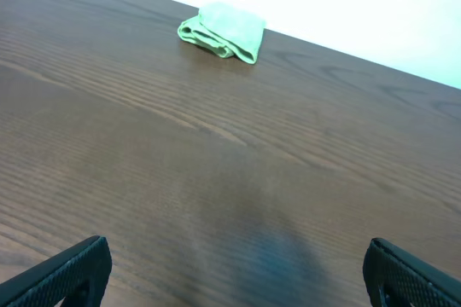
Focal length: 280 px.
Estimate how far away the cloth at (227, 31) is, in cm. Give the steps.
Real size ≈ 12.0 cm
Edge pixels: (191, 18), (260, 44)
Size in the image = √((260 − 191)² + (44 − 18)²) = 74 px
Depth = focal length × real size / size in the image = 280 × 12.0 / 74 = 45.4 cm
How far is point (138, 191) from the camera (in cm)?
25.4
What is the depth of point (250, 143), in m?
0.326
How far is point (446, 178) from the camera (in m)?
0.353
